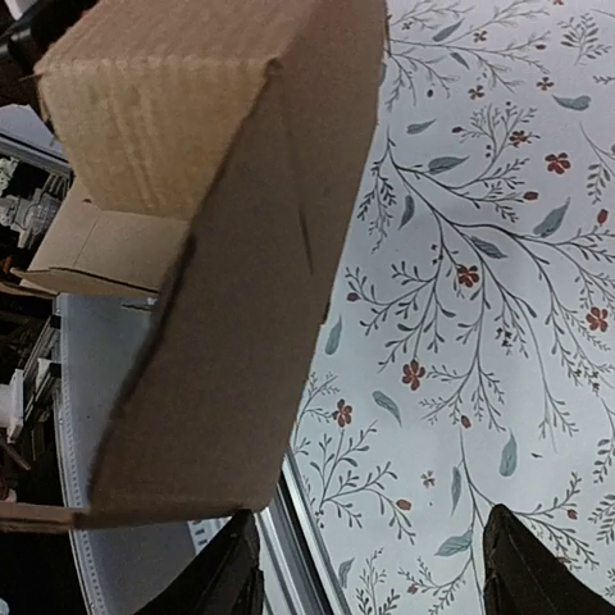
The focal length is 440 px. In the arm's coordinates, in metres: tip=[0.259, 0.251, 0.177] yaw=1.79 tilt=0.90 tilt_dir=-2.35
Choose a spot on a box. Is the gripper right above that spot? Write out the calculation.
Box: pixel (254, 92)
Spot straight below the gripper: (536, 463)
Gap right in the image ≈ 0.014 m, ignoring height (the point only appears left of the landing spot because of the viewpoint)
Gap up in the image ≈ 0.077 m
Image right, in the arm's axes = (cos(yaw), sin(yaw)) = (cos(1.79), sin(1.79)) = (-0.217, 0.976)
Image up, in the arm's axes = (-sin(yaw), cos(yaw)) = (-0.976, -0.217)
Move = gap right × image right + gap up × image up = 0.014 × (-0.217, 0.976) + 0.077 × (-0.976, -0.217) = (-0.078, -0.003) m
Goal = tip + move = (0.259, 0.251) + (-0.078, -0.003) = (0.181, 0.248) m
Length of the move = √((-0.078)² + (-0.003)²) = 0.078 m
Lined up (within 0.02 m)? 0.078 ≥ 0.02, so no
